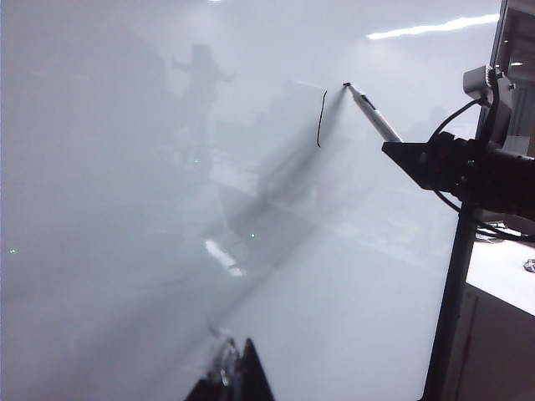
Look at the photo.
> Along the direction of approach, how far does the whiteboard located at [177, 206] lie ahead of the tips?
~26.1 cm
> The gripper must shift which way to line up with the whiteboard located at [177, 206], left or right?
left
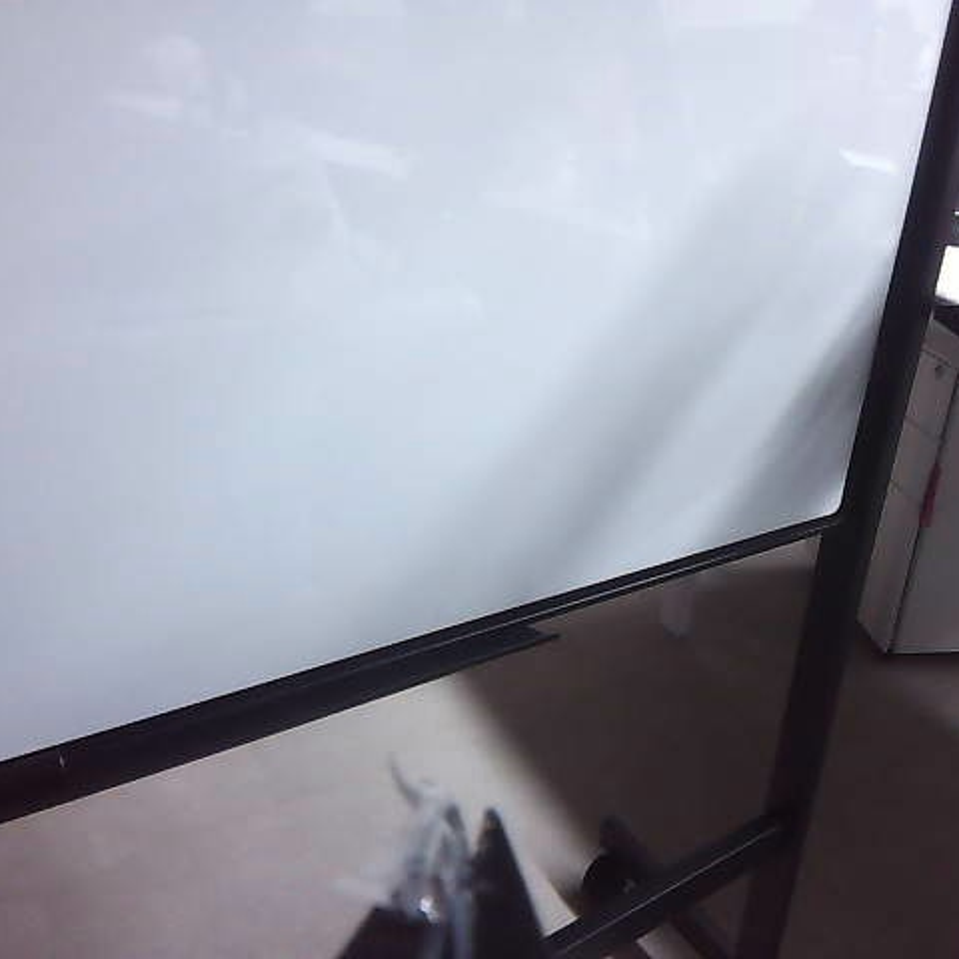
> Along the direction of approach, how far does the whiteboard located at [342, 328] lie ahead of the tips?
~36.4 cm
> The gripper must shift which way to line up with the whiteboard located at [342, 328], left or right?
left
